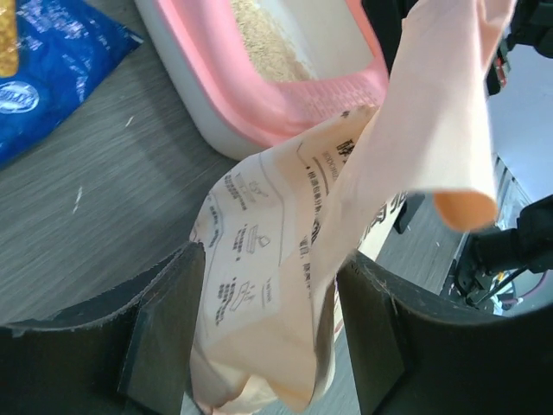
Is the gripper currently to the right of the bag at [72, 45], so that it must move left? yep
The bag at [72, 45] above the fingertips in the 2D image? yep
